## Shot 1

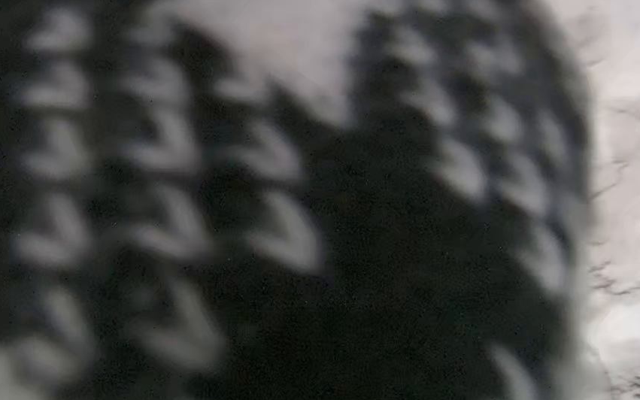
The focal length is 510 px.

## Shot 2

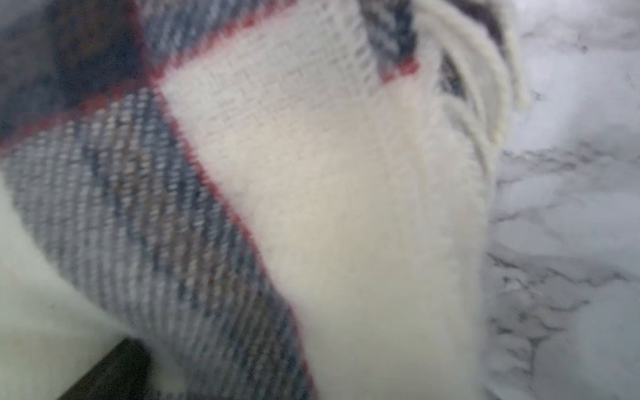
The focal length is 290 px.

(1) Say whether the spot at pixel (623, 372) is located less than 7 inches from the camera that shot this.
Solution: Yes
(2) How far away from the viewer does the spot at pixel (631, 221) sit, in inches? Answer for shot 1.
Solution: 7.9
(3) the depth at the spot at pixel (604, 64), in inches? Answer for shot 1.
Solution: 7.3
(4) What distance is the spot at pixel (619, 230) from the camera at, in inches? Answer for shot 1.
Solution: 7.9
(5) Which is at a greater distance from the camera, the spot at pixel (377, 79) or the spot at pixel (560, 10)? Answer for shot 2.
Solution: spot at pixel (560, 10)
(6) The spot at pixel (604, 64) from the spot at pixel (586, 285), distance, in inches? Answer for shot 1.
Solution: 2.8
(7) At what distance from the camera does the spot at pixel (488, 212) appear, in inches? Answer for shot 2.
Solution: 5.4
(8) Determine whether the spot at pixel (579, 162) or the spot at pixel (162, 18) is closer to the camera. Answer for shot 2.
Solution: spot at pixel (162, 18)
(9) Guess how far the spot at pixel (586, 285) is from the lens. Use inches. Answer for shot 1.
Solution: 8.0
